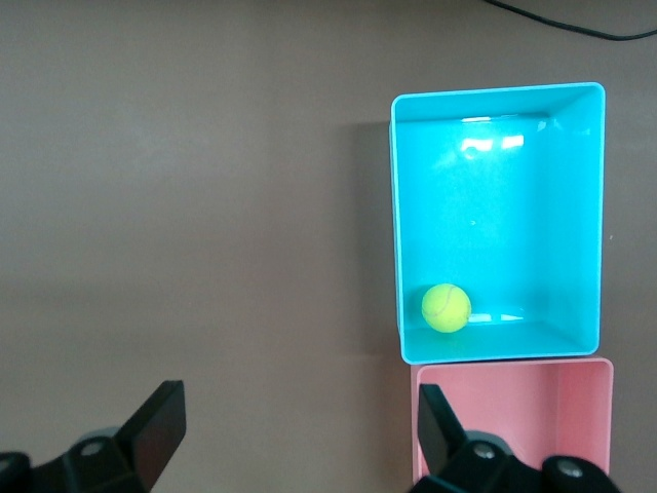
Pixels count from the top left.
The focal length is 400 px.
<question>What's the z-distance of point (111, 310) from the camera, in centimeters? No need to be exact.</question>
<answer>59</answer>
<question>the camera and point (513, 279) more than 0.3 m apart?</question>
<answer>Yes</answer>
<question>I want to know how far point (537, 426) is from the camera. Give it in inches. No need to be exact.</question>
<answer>24</answer>
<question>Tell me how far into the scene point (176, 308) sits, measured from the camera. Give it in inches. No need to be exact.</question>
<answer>23</answer>
